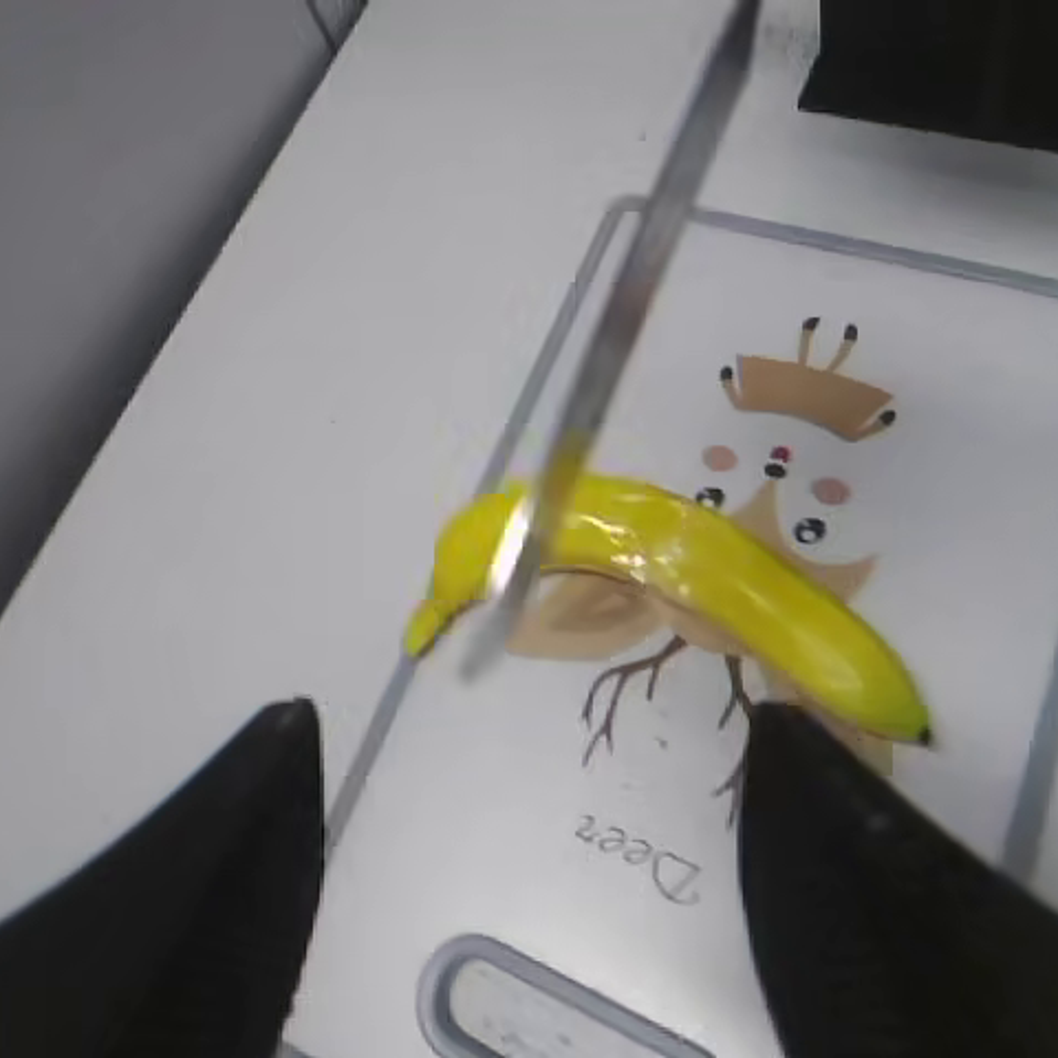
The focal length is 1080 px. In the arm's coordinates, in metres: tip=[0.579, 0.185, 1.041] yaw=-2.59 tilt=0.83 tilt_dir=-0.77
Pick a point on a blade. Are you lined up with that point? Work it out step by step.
Blade: pixel (607, 395)
Where the gripper would land if lowered straight down: (732, 932)
Offset right in the picture ≈ -0.031 m
Offset up in the picture ≈ 0.190 m
Picture right, in the arm's axes = (cos(yaw), sin(yaw)) = (cos(-2.59), sin(-2.59)) = (-0.852, -0.524)
Picture up, in the arm's axes = (-sin(yaw), cos(yaw)) = (0.524, -0.852)
Move = offset right · picture right + offset up · picture up = -0.031 · (-0.852, -0.524) + 0.190 · (0.524, -0.852) = (0.126, -0.146) m
New position = tip + move = (0.579, 0.185) + (0.126, -0.146) = (0.705, 0.039) m
Distance to move = √(0.126² + (-0.146)²) = 0.193 m
Lined up (within 0.02 m)? 0.193 ≥ 0.02, so no
